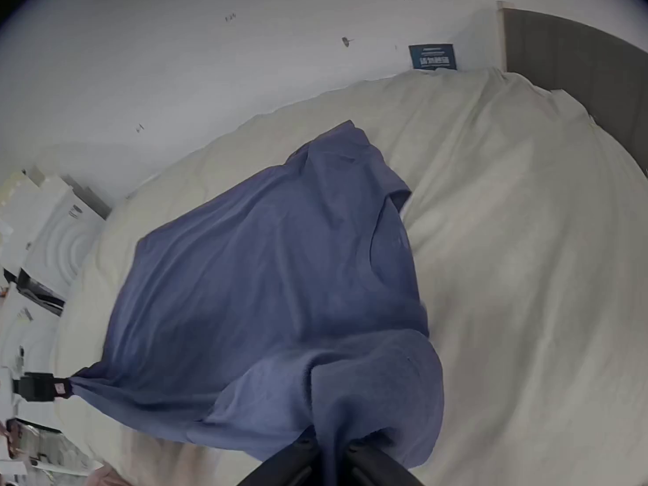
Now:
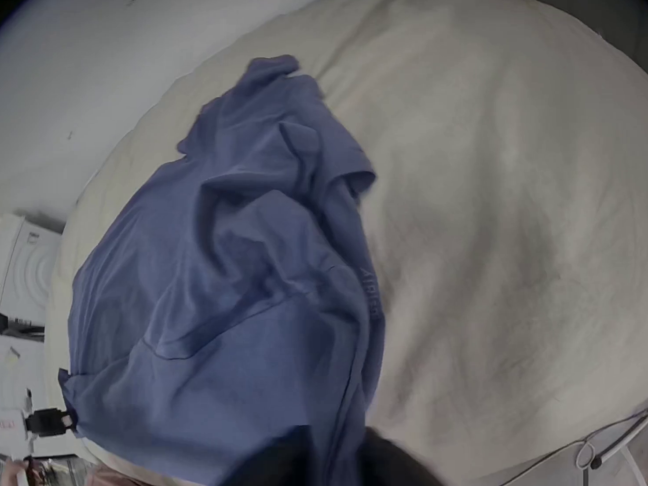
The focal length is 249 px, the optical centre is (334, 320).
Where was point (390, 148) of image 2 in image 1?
[467, 324]
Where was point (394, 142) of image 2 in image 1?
[471, 319]
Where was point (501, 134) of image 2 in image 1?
[544, 326]
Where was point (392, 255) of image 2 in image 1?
[452, 411]
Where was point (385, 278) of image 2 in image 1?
[444, 425]
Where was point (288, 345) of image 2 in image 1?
hidden
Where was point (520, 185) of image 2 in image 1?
[543, 373]
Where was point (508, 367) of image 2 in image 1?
out of view
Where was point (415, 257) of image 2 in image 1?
[465, 415]
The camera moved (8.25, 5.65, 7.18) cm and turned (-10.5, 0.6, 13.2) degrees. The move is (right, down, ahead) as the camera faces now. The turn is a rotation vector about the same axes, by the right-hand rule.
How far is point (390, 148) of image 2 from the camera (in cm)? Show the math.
Match in image 1: (467, 324)
Lens distortion: too large to triangulate
Estimated depth ≈ 15.0 cm
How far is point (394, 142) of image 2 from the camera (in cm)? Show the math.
Match in image 1: (471, 319)
Lens distortion: too large to triangulate
Estimated depth ≈ 15.0 cm
